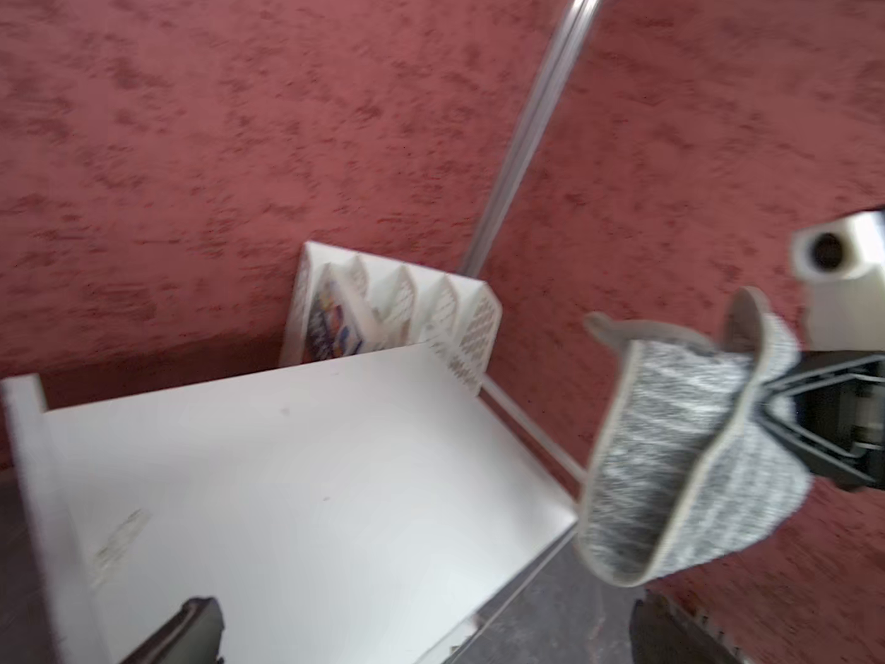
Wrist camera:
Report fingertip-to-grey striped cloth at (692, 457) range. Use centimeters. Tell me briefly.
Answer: 16.8 centimeters away.
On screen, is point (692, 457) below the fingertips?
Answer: No.
